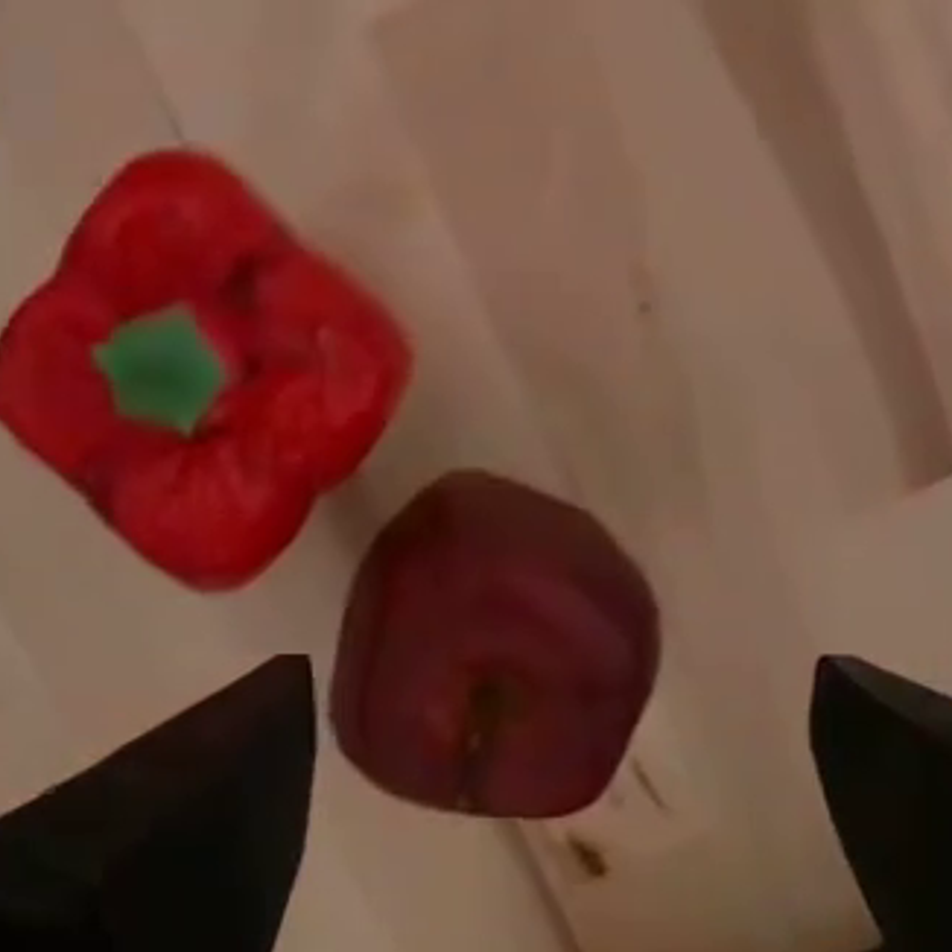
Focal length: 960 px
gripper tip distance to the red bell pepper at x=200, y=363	8.5 centimeters
